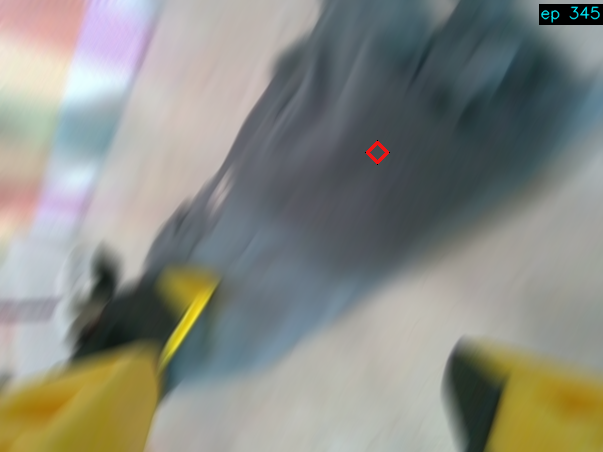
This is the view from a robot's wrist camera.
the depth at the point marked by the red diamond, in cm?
19.7 centimetres.

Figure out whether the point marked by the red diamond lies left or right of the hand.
Right.

